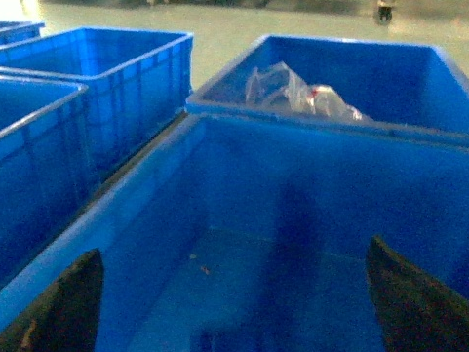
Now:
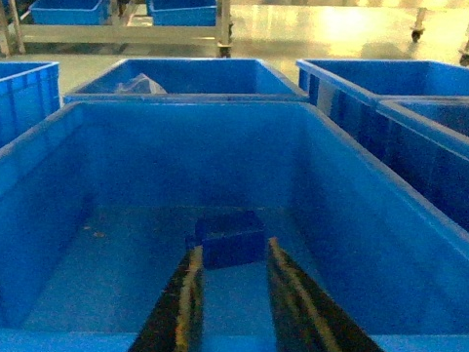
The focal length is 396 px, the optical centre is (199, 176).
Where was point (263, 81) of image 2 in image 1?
[438, 84]
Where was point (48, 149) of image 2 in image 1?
[157, 187]
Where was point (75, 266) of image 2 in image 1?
[173, 311]
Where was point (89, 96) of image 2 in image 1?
[214, 106]
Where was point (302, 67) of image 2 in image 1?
out of view
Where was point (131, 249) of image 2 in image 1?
[236, 300]
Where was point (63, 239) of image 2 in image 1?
[165, 276]
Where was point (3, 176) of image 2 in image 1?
[96, 242]
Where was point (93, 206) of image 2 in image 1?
[203, 228]
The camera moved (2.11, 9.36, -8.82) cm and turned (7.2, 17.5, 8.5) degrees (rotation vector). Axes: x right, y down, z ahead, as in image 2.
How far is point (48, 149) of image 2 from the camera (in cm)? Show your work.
Match in image 1: (157, 187)
Lens distortion: small
Corrected for the turn = (157, 187) rotated by (-7.2, -17.5, -8.5) degrees = (32, 257)
Disparity in y = 257 - 149 = 108 px
Pixels from centre = 257 - 176 = 81 px
Depth = (focal length * move down - pixels from centre * move ahead) / disparity = (396 * 9.36 - 81 * (-8.82)) / 108 = (3706.56 - (-714.42)) / 108 = 4420.98 / 108 = 40.9 cm
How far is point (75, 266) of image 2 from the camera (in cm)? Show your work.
Match in image 1: (173, 311)
Lens distortion: small
Corrected for the turn = (173, 311) rotated by (-7.2, -17.5, -8.5) degrees = (68, 393)
Disparity in y = 393 - 266 = 127 px
Pixels from centre = 393 - 176 = 217 px
Depth = (focal length * move down - pixels from centre * move ahead) / disparity = (396 * 9.36 - 217 * (-8.82)) / 127 = (3706.56 - (-1913.94)) / 127 = 5620.5 / 127 = 44.3 cm
